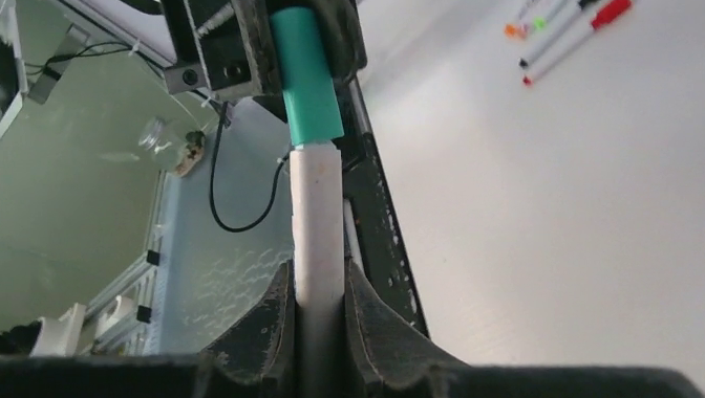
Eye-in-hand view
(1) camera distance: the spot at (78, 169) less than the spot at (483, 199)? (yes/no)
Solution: no
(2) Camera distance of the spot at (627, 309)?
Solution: ~0.304 m
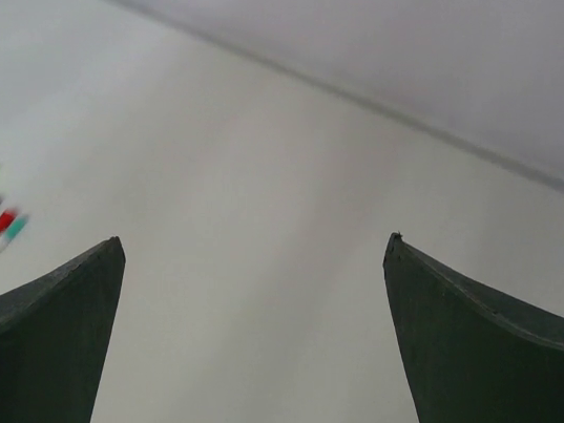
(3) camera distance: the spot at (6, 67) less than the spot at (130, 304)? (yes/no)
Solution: no
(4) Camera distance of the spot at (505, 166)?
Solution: ~0.677 m
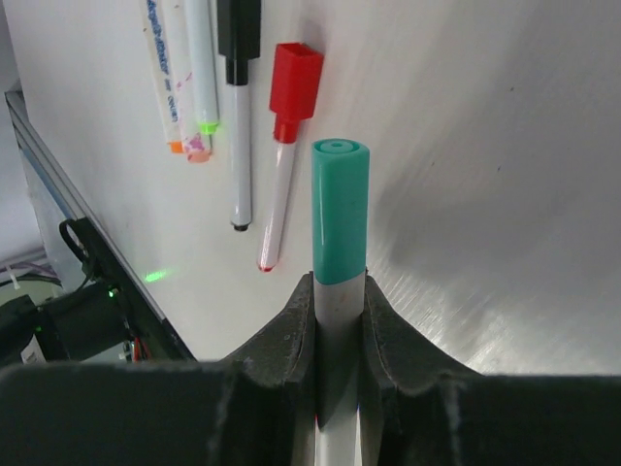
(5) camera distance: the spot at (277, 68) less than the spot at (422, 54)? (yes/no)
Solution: no
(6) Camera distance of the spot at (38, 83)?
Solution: ~0.414 m
